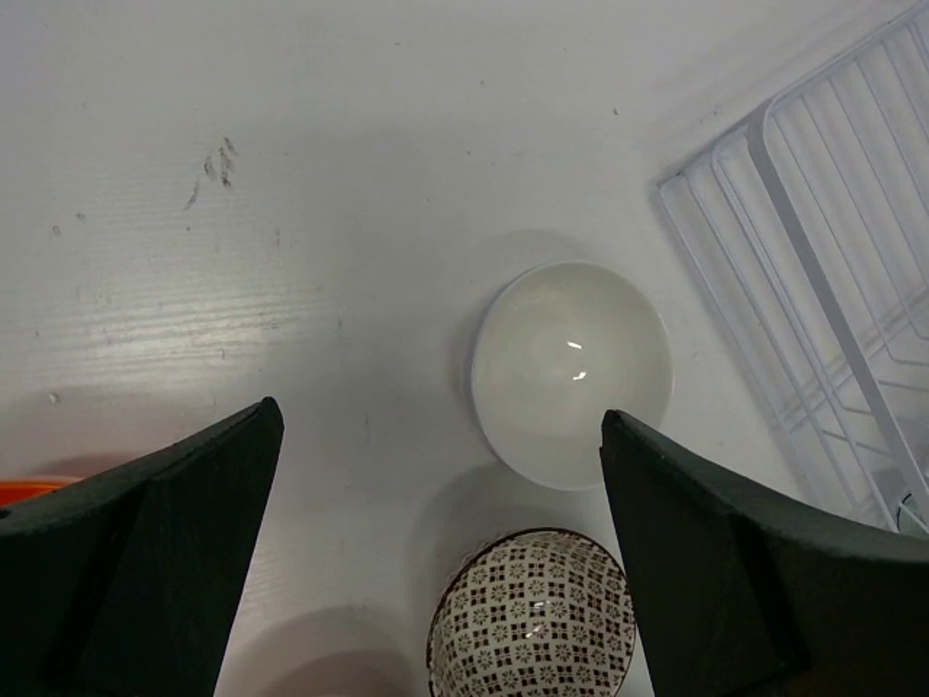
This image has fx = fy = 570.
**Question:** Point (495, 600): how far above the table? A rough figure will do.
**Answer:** 4 centimetres

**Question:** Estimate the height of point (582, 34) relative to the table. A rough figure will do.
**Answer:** 0 centimetres

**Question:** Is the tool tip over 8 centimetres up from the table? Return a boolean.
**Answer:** true

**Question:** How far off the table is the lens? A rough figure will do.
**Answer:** 32 centimetres

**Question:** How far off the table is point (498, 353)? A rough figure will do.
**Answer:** 3 centimetres

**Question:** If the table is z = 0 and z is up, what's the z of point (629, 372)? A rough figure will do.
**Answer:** 4 centimetres

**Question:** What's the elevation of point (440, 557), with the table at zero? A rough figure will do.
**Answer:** 0 centimetres

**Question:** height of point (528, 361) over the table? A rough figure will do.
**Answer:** 2 centimetres

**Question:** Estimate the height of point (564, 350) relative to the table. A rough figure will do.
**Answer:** 2 centimetres

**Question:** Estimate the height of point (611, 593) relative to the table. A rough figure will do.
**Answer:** 6 centimetres

